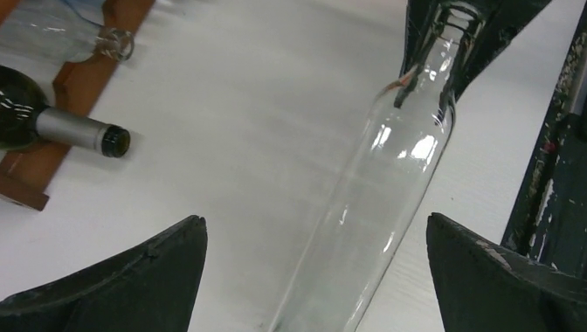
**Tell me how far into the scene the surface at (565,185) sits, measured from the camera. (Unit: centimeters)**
31.4

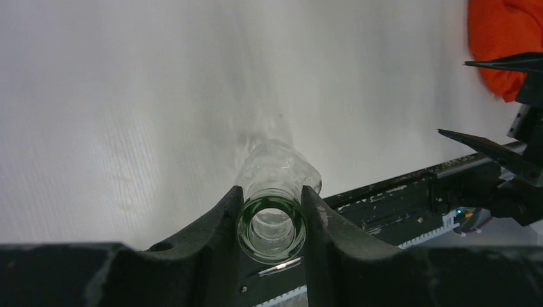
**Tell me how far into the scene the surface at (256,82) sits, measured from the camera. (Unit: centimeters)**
38.2

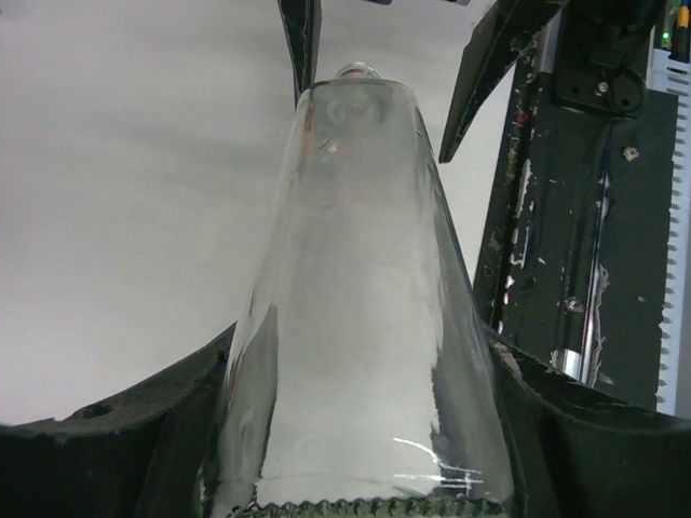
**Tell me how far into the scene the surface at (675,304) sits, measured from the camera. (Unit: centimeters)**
31.6

